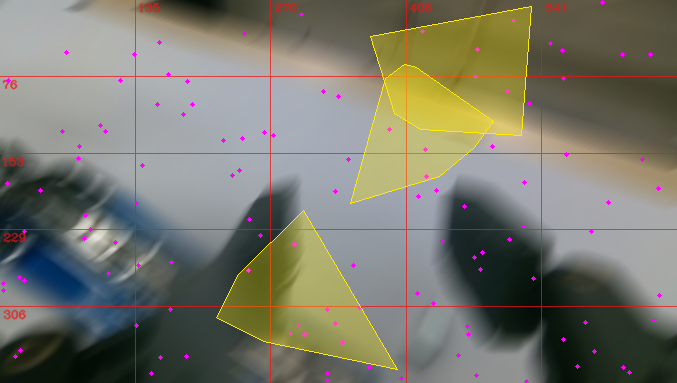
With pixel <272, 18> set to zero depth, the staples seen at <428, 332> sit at -129cm.
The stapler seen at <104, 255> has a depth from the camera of 15cm.
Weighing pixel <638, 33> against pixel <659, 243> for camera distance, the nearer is pixel <659, 243>.
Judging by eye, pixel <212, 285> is 7cm from the camera.
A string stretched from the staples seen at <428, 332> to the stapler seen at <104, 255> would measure 15cm.
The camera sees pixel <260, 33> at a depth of 147cm.
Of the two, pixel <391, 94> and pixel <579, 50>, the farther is pixel <579, 50>.
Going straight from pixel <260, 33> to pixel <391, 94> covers 129cm.
